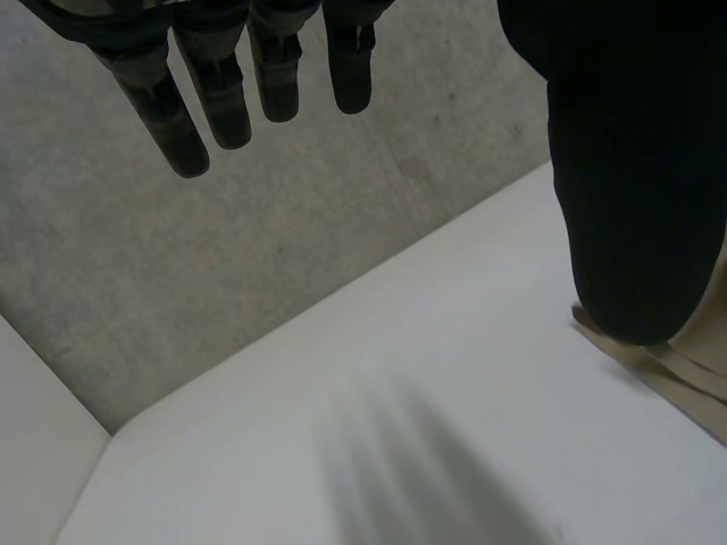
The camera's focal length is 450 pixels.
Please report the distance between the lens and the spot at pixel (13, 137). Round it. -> About 56 cm.
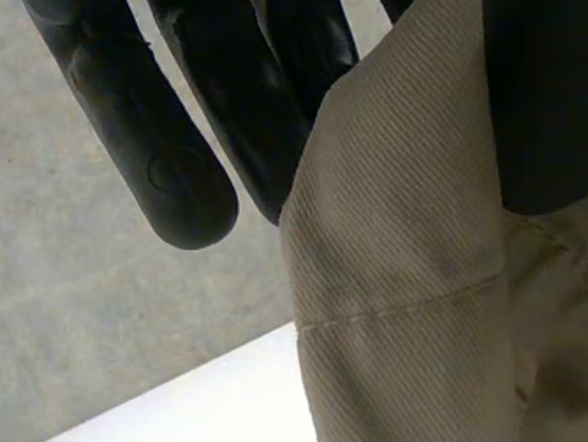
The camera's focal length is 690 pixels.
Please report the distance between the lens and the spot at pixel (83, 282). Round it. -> About 65 cm.
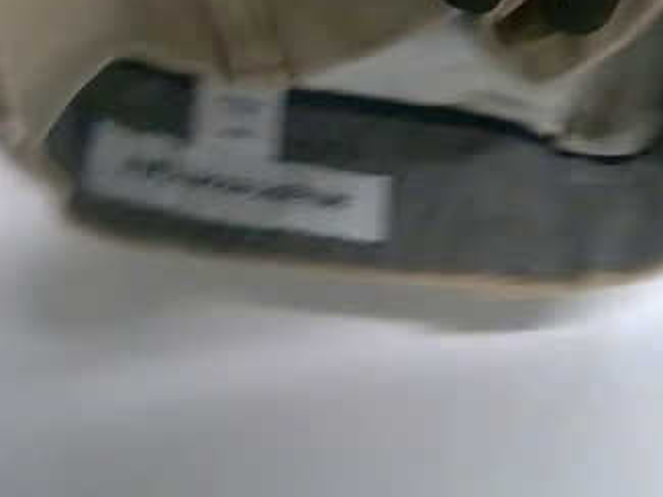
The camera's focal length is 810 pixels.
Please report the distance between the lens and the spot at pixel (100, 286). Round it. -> About 38 cm.
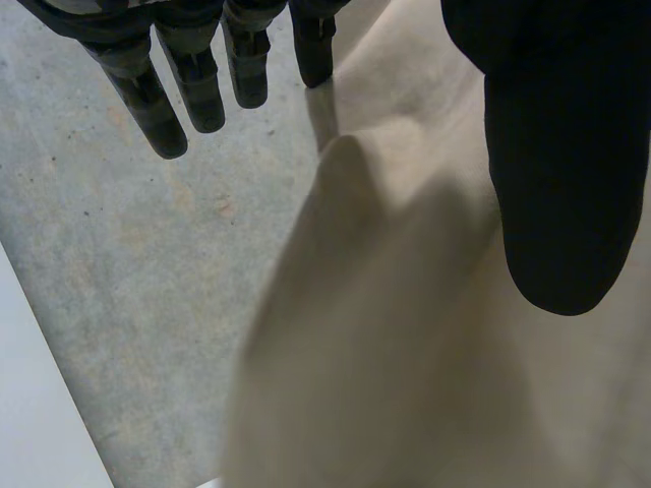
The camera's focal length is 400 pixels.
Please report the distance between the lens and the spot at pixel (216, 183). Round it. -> About 64 cm.
